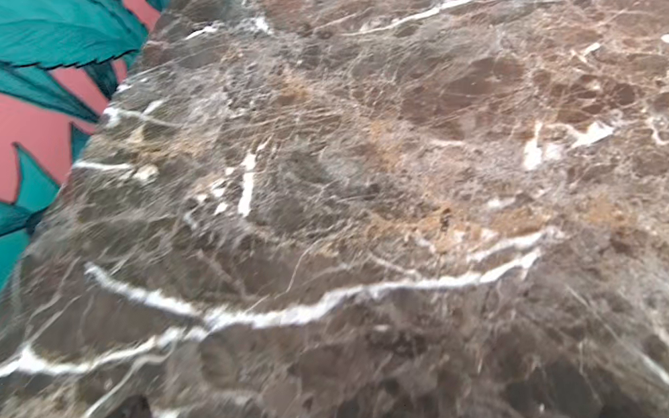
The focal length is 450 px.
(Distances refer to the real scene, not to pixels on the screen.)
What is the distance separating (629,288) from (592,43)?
131 millimetres

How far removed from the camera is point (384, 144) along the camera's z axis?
237 millimetres

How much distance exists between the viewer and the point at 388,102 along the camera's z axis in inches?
9.87

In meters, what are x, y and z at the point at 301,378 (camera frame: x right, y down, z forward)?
(-0.012, 0.062, 0.191)

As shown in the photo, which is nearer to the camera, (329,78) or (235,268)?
(235,268)

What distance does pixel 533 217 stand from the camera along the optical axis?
0.192m

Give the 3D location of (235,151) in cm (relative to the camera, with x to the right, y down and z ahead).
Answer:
(-5.7, -3.3, 26.9)

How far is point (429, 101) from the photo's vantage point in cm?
24.2

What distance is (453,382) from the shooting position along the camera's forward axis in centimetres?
17.2

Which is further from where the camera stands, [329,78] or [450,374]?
[329,78]

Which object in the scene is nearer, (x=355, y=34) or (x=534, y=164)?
(x=534, y=164)

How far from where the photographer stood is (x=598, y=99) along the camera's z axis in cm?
21.0

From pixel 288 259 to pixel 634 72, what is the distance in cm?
19.3

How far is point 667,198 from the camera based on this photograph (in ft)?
0.580

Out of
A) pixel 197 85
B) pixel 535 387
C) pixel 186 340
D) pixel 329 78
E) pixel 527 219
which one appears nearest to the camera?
pixel 535 387

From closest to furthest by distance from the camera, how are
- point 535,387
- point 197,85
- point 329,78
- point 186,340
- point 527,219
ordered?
point 535,387 < point 527,219 < point 186,340 < point 329,78 < point 197,85

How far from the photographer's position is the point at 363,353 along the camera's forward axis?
0.188 meters

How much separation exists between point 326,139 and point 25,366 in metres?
0.177

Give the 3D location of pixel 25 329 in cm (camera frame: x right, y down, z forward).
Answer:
(-15.3, 5.5, 24.9)

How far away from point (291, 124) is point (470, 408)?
168 millimetres

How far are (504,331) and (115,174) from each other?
23.9 cm

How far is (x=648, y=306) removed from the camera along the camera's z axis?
0.530 ft

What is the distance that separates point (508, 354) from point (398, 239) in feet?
0.210
